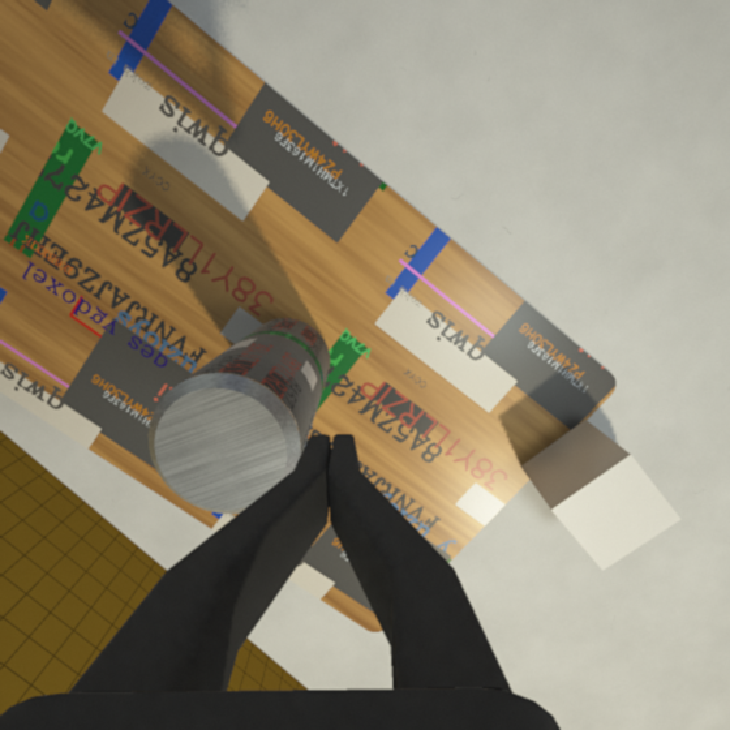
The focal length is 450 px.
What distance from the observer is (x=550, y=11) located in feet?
0.777

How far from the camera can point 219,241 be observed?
26.5 centimetres

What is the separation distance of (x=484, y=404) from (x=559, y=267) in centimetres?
9.5

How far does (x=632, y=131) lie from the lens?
251mm

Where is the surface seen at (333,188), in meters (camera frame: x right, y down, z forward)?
(-0.018, -0.101, 0.257)

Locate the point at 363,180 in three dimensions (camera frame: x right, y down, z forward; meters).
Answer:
(-0.001, -0.105, 0.256)

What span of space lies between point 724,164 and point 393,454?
0.257 meters

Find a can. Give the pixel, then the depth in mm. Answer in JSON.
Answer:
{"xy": [241, 417], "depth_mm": 149}

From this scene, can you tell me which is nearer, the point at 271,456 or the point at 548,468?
the point at 271,456

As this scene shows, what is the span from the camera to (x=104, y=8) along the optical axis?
0.775ft

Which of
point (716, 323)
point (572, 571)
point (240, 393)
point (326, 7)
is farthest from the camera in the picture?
point (572, 571)

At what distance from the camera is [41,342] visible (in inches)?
11.05

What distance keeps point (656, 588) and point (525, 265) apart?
0.837 ft

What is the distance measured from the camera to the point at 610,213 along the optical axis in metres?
0.262

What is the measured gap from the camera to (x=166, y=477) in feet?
0.508

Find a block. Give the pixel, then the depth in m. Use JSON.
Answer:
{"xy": [600, 493], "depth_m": 0.247}

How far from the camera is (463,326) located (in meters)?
0.276

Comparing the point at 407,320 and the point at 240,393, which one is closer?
the point at 240,393

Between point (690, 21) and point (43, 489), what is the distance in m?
0.866
